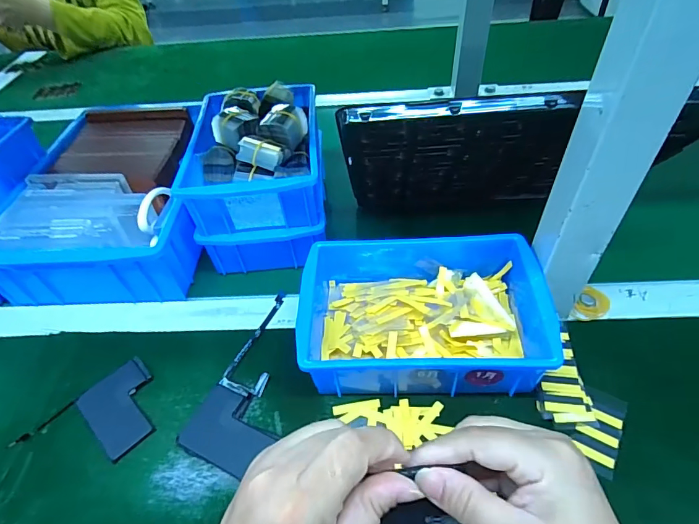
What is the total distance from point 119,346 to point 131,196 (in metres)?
0.17

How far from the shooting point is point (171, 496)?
31.9 cm

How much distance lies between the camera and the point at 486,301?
378mm

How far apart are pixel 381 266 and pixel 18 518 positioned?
358 millimetres

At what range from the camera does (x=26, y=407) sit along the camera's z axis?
1.246ft

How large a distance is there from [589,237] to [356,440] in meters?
0.25

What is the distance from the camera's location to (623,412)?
1.101ft

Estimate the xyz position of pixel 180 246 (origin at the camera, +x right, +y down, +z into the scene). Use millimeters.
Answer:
(-177, -16, 445)

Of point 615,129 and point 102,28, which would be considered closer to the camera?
point 615,129

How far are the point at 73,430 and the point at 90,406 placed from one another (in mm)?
21

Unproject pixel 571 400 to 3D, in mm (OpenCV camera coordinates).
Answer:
(178, 111, 337)

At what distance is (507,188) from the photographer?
0.57 m

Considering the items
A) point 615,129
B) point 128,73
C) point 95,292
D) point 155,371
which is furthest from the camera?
point 128,73

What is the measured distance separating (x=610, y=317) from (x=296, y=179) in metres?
0.32

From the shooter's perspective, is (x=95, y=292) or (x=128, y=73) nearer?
(x=95, y=292)

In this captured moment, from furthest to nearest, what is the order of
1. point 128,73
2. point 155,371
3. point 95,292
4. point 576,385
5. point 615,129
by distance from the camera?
point 128,73
point 95,292
point 155,371
point 576,385
point 615,129

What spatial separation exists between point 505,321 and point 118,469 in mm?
339

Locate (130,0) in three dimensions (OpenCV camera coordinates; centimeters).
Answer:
(-53.8, -64.1, 104.6)

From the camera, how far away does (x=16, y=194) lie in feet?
1.55

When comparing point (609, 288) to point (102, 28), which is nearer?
point (609, 288)

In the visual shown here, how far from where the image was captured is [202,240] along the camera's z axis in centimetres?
43.3

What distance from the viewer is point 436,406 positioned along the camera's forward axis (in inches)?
13.84

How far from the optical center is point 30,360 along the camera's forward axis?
40.8 cm
